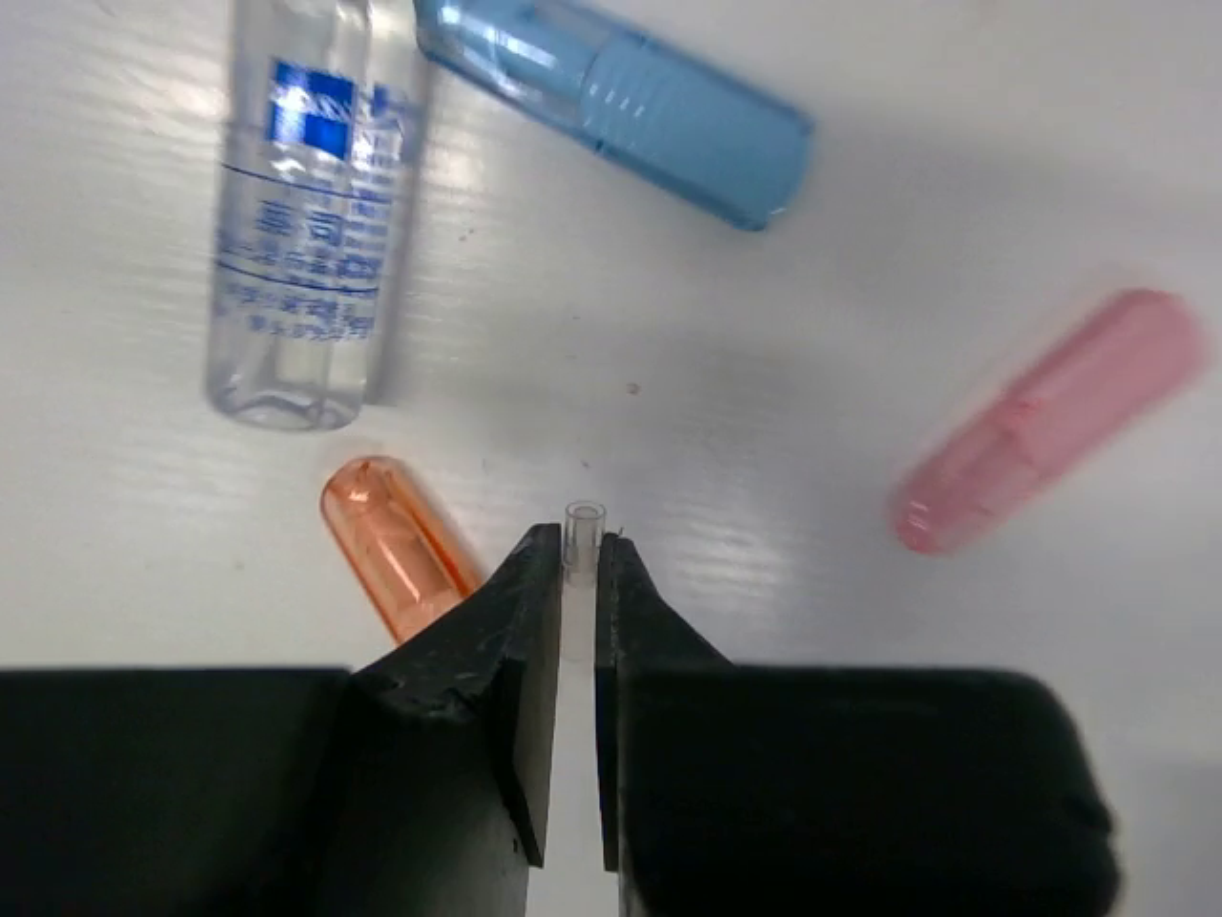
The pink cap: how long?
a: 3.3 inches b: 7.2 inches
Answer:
a
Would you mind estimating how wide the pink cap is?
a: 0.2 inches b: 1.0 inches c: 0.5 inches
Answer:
b
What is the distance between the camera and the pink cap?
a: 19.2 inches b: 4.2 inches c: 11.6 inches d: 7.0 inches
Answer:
d
